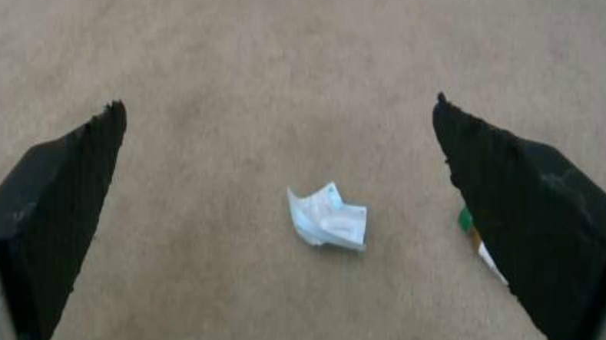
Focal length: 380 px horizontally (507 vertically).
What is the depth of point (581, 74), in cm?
69.6
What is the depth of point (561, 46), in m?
0.753
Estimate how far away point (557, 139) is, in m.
0.616
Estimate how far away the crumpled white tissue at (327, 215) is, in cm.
56.3
